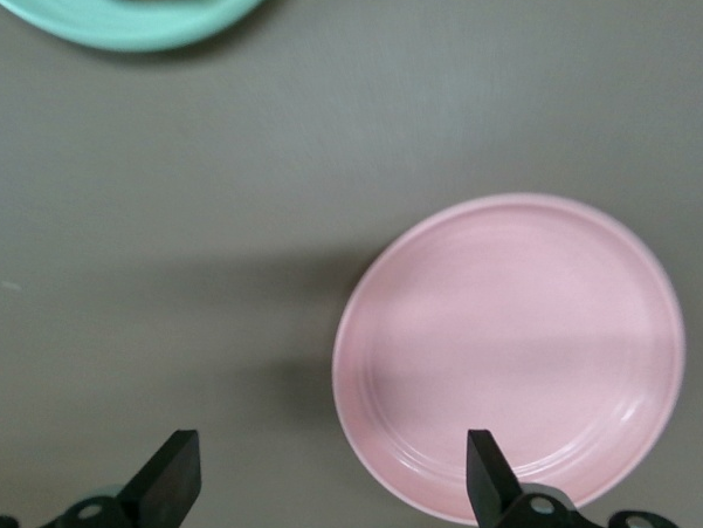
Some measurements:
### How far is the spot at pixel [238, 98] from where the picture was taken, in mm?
Roughly 249 millimeters from the viewpoint.

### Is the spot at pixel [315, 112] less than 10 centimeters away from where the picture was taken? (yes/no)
No.

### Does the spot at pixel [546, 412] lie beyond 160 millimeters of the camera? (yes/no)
Yes.

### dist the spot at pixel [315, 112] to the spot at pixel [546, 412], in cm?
23 centimeters

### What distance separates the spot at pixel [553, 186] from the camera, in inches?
Looks like 10 inches.

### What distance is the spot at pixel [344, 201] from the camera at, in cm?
Maybe 26 centimeters.

